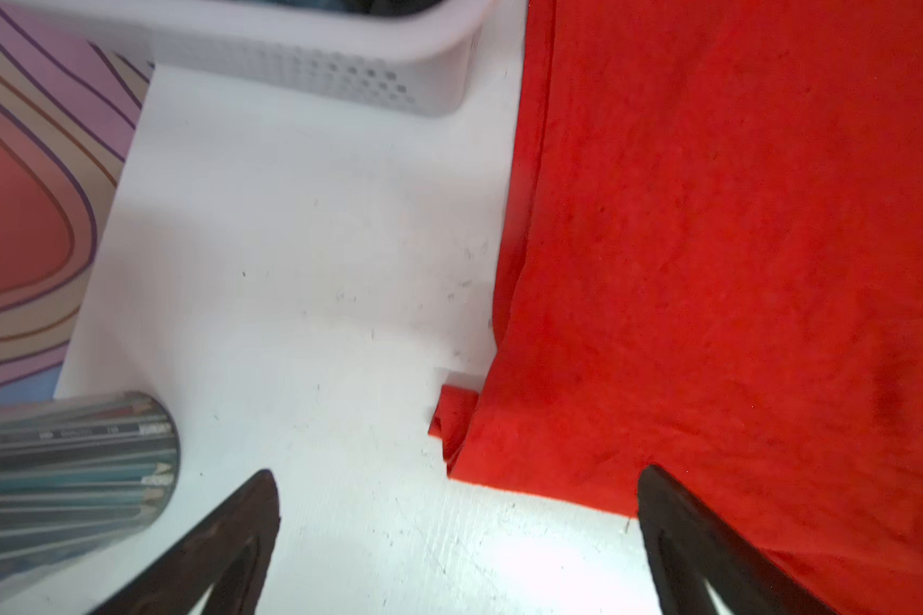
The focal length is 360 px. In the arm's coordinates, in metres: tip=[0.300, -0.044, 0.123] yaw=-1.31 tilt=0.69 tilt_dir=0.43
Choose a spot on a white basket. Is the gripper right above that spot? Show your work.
White basket: pixel (386, 62)
Going straight down, the gripper lands at: (472, 434)
Offset right in the picture ≈ -0.022 m
Offset up in the picture ≈ 0.130 m
Picture right, in the arm's axes = (cos(yaw), sin(yaw)) = (cos(-1.31), sin(-1.31)) = (0.258, -0.966)
Picture up, in the arm's axes = (-sin(yaw), cos(yaw)) = (0.966, 0.258)
Move = offset right × picture right + offset up × picture up = -0.022 × (0.258, -0.966) + 0.130 × (0.966, 0.258) = (0.120, 0.055) m
Goal = tip + move = (0.300, -0.044) + (0.120, 0.055) = (0.420, 0.011) m
Length of the move = √(0.120² + 0.055²) = 0.132 m
Lined up (within 0.02 m)? 0.132 ≥ 0.02, so no
